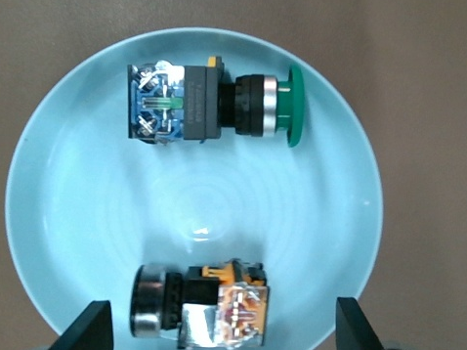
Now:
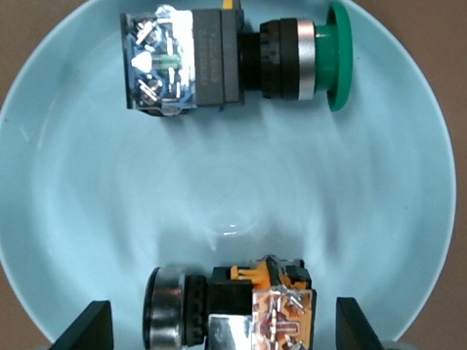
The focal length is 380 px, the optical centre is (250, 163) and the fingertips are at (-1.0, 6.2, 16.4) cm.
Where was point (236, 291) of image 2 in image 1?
[206, 286]
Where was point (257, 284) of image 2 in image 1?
[223, 281]
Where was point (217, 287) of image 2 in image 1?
[191, 282]
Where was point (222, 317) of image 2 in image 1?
[194, 306]
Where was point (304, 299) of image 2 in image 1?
[260, 294]
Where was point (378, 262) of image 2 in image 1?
[323, 265]
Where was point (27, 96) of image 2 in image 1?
[45, 121]
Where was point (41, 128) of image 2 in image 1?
[52, 147]
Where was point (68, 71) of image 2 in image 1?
[79, 102]
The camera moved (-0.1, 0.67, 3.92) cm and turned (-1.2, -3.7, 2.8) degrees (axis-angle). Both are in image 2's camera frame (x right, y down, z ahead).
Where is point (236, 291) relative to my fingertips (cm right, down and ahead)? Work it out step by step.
Match in image 1: (206, 286)
Lens distortion: small
With the camera's turn undone = (206, 286) rotated by (1.2, 3.7, -2.8) degrees = (237, 278)
Parallax in y = 278 - 291 = -13 px
Pixels from centre = 278 - 163 = 115 px
Depth = (focal length * move down - pixels from centre * move ahead) / parallax = (380 * 0.67 - 115 * 3.92) / (-13) = (254.6 - 450.8) / (-13) = -196.2 / (-13) = 15.1 cm
Right of the camera = (x - centre x) * depth / focal length = (236 - 250) * 15.1 / 380 = -0.6 cm
Down from the camera = (y - centre y) * depth / focal length = (291 - 163) * 15.1 / 380 = 5.1 cm
From the fingertips = (right, down, depth) - fingertips = (-0.6, 5.1, 15.1) - (-1.0, 6.2, 16.4) = (0.4, -1.1, -1.3) cm
Between the fingers? maybe
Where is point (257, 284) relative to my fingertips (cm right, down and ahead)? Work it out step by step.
Match in image 1: (223, 281)
Lens distortion: small
With the camera's turn undone = (223, 281) rotated by (1.2, 3.7, -2.8) degrees = (253, 273)
Parallax in y = 273 - 284 = -11 px
Pixels from centre = 273 - 163 = 110 px
Depth = (focal length * move down - pixels from centre * move ahead) / parallax = (380 * 0.67 - 110 * 3.92) / (-11) = (254.6 - 431.2) / (-11) = -176.6 / (-11) = 16.1 cm
Right of the camera = (x - centre x) * depth / focal length = (257 - 250) * 16.1 / 380 = 0.3 cm
Down from the camera = (y - centre y) * depth / focal length = (284 - 163) * 16.1 / 380 = 5.1 cm
From the fingertips = (right, down, depth) - fingertips = (0.3, 5.1, 16.1) - (-1.0, 6.2, 16.4) = (1.3, -1.1, -0.3) cm
Between the fingers? maybe
